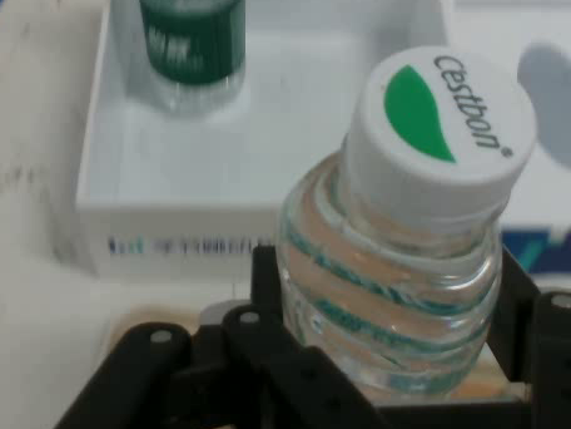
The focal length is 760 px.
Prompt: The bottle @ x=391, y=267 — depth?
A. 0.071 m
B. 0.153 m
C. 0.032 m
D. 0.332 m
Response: B

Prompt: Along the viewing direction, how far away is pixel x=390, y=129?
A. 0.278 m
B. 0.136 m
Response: B

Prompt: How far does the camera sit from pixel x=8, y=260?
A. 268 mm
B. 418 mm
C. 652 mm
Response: B

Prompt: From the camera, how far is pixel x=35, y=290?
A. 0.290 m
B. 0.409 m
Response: B

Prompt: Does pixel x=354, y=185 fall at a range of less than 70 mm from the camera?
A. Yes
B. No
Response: B

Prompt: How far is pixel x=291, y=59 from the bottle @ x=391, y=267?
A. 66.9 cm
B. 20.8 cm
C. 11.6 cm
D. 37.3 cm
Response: D

